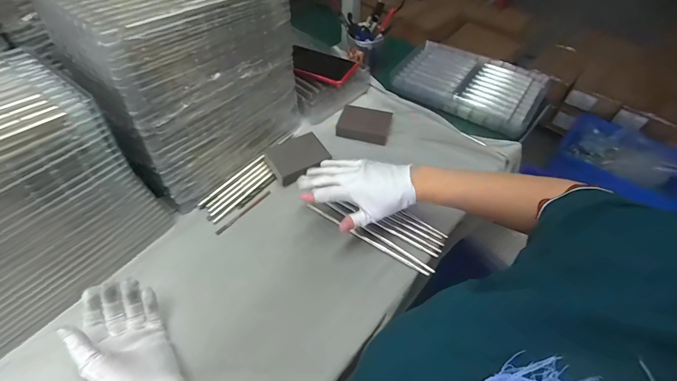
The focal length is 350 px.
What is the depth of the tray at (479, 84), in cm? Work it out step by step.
Edge pixels: (398, 64), (533, 118)
Real size: about 30.0 cm
Apparent size = sqrt((533 - 398)^2 + (118 - 64)^2) = 145 px
Distance from the camera = focal length * real size / apparent size = 350 * 30.0 / 145 = 72.4 cm
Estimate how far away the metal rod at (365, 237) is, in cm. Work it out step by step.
Edge pixels: (316, 203), (433, 273)
Real size: about 20.2 cm
Apparent size = sqrt((433 - 316)^2 + (273 - 203)^2) = 136 px
Distance from the camera = focal length * real size / apparent size = 350 * 20.2 / 136 = 52.0 cm
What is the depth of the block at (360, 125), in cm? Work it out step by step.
Edge pixels: (338, 119), (390, 129)
Real size: about 10.0 cm
Apparent size = sqrt((390 - 338)^2 + (129 - 119)^2) = 53 px
Distance from the camera = focal length * real size / apparent size = 350 * 10.0 / 53 = 66.0 cm
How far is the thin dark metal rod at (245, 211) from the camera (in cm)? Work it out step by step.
Edge pixels: (215, 234), (269, 191)
Real size: about 11.1 cm
Apparent size = sqrt((269 - 215)^2 + (234 - 191)^2) = 69 px
Distance from the camera = focal length * real size / apparent size = 350 * 11.1 / 69 = 56.3 cm
